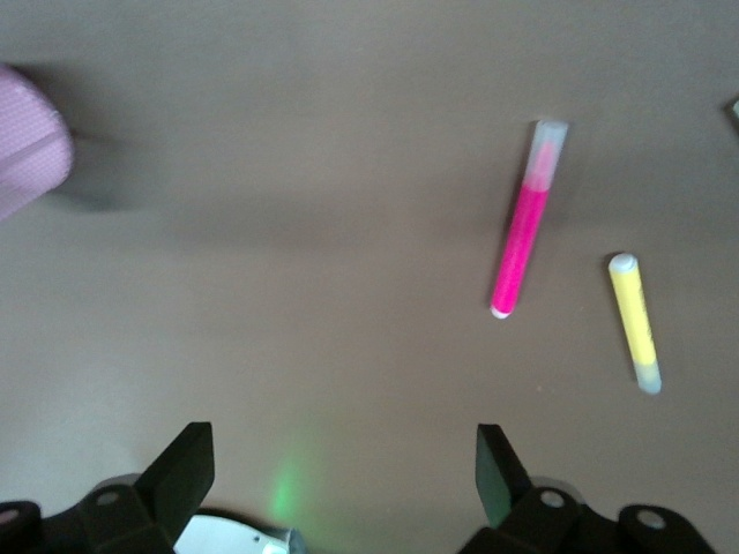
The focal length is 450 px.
Question: What's the distance to the spot at (507, 458) from the camera position? I need it in inches. Tell me briefly.
Answer: That's 4.9 in.

Question: What's the camera's distance to the spot at (380, 144)? I need it in inches. Tell me briefly.
Answer: 10.1 in from the camera.

Question: which one closer to camera, the spot at (225, 278) or the spot at (96, 396)? Tell me briefly.
Answer: Going with the spot at (225, 278).

Question: Guess how far the spot at (628, 115) is from the lens. I need it in inches. Tell me briefly.
Answer: The depth is 9.2 in.

Question: Along the viewing direction, how far away is the spot at (118, 448)? I need it in inches. Tell me briefly.
Answer: I'd estimate 19.7 in.

